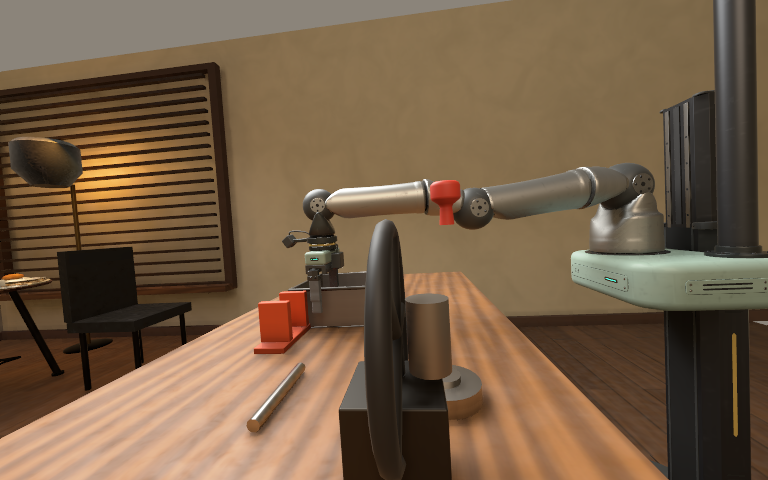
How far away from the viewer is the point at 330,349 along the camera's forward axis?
55.9cm

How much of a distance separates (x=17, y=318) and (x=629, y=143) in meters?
6.69

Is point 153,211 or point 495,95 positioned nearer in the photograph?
point 495,95

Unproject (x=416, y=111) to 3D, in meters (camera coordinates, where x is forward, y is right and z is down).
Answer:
(2.849, 0.311, -1.228)

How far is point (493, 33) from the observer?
2.74 meters

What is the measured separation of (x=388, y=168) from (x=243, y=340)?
246.4 cm

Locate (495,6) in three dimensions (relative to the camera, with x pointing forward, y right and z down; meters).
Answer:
(2.731, 1.021, -2.139)

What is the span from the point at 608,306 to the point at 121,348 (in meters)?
4.63

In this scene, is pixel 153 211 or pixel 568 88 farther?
pixel 153 211

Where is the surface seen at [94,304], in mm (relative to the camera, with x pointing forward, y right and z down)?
(2143, -2081, 464)

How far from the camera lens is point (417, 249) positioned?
9.537 ft

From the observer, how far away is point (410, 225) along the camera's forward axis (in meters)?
2.90

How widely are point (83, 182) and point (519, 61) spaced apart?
15.311 feet

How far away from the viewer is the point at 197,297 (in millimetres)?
3178

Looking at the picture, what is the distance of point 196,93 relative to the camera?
3.08 meters

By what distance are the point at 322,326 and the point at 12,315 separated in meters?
5.01

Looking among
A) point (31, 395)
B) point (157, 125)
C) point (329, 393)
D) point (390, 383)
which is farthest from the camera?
point (157, 125)

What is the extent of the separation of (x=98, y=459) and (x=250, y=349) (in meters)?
0.28

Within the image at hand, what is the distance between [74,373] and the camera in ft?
7.80

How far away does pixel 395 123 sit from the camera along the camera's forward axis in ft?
9.43

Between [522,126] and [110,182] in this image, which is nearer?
[522,126]

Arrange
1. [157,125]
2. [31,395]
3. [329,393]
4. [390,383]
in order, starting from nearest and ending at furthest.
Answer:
1. [390,383]
2. [329,393]
3. [31,395]
4. [157,125]

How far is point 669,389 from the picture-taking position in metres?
0.78
